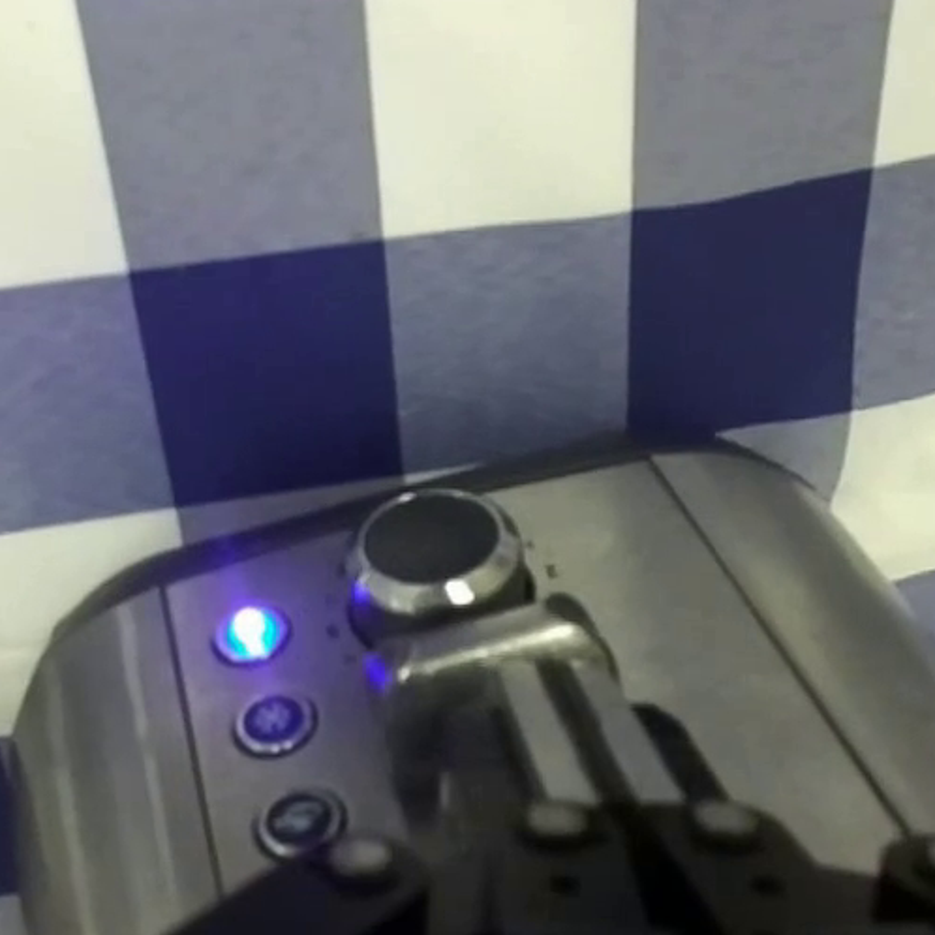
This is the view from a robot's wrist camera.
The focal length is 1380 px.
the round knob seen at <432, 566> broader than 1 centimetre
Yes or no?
Yes
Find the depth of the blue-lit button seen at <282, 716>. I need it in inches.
7.5 inches
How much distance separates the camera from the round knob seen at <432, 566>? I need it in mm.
192 millimetres
